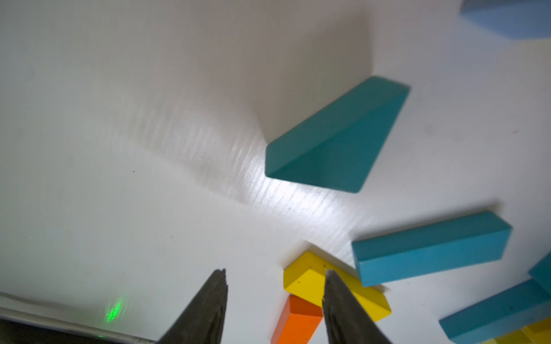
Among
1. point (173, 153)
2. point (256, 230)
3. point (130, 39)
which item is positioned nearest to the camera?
point (130, 39)

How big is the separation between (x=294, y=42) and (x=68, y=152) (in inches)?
5.09

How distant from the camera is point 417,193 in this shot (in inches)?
4.64

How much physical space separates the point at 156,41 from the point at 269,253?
13.3cm

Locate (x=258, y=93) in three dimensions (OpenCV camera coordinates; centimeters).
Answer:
(-0.8, -3.4, 9.1)

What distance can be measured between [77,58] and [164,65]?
0.037m

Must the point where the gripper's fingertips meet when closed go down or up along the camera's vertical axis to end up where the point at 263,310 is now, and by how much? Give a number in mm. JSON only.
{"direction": "down", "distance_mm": 72}

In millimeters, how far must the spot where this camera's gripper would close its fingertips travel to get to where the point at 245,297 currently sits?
96

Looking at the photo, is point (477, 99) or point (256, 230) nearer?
point (477, 99)

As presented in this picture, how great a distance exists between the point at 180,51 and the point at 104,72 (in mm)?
37

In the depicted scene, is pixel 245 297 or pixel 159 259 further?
pixel 245 297

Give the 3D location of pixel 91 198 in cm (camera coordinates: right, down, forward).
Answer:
(-11.4, 1.5, 11.9)

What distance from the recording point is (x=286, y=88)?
9.0 cm

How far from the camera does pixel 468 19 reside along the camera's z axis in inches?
3.03

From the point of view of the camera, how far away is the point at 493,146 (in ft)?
0.338

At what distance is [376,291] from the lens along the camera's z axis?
6.39 inches

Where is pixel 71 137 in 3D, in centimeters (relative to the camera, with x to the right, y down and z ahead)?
(-10.6, -1.7, 10.0)

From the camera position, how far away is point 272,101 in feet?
0.303

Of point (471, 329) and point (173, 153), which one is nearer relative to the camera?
point (173, 153)

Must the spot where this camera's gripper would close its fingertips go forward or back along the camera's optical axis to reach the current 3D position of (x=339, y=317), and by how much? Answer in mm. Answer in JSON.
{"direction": "back", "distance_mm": 22}

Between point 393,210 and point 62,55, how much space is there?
18.7 cm

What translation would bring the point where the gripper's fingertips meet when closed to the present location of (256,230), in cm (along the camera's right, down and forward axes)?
(-1.3, -1.2, 3.7)

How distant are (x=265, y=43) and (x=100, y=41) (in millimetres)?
70

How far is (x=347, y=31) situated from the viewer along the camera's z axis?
0.079 meters

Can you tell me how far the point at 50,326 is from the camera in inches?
7.29

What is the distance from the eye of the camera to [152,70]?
0.282ft

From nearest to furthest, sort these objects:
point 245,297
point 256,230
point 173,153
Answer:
point 173,153, point 256,230, point 245,297
